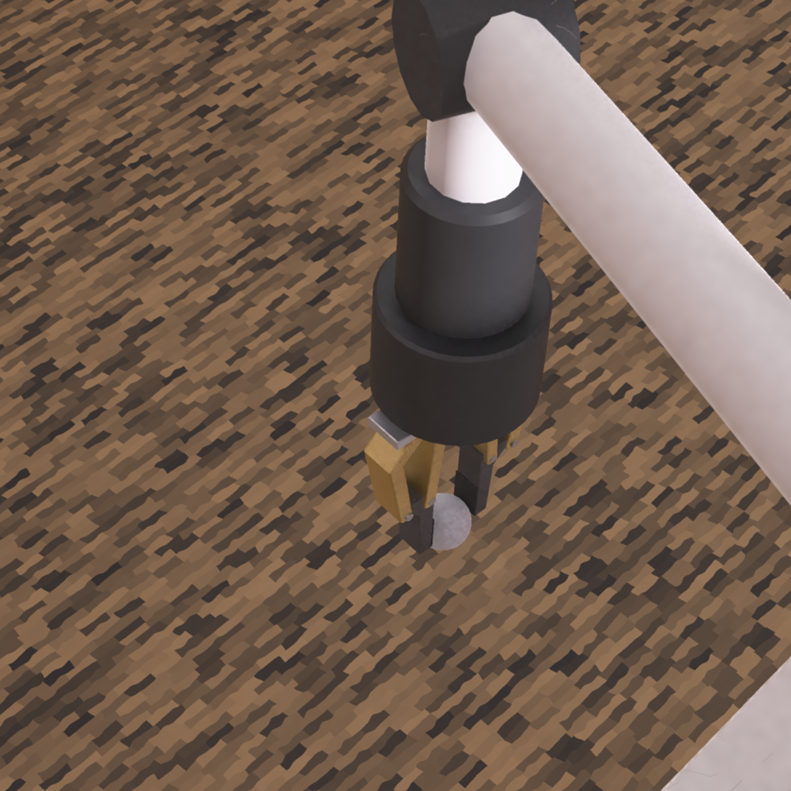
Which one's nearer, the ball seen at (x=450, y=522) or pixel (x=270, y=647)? the ball seen at (x=450, y=522)
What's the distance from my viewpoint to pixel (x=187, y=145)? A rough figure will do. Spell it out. two hundred seventy-five centimetres
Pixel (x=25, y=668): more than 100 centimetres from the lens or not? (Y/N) Y
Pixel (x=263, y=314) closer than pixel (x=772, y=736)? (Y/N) N
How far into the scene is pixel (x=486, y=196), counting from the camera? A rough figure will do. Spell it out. eighty-two centimetres
